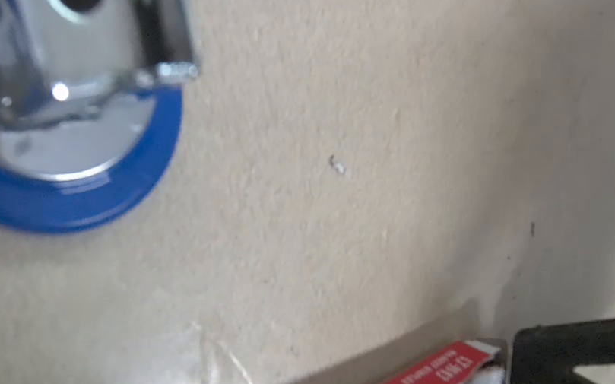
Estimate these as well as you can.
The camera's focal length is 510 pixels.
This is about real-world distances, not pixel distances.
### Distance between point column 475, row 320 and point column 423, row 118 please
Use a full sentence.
distance from point column 475, row 320 to point column 423, row 118 is roughly 2.1 inches

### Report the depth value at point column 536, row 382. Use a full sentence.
The distance from the camera to point column 536, row 382 comes out to 5.3 inches.

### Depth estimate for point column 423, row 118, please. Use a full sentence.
The distance from the camera to point column 423, row 118 comes out to 4.8 inches.

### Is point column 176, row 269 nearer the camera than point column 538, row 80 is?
yes

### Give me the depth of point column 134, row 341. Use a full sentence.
The range from the camera to point column 134, row 341 is 3.2 inches.

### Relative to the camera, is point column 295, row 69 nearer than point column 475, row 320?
yes

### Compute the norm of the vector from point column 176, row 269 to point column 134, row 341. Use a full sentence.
distance from point column 176, row 269 to point column 134, row 341 is roughly 0.5 inches

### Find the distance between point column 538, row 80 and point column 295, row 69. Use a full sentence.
In the real scene, point column 538, row 80 and point column 295, row 69 are separated by 3.3 inches, point to point.

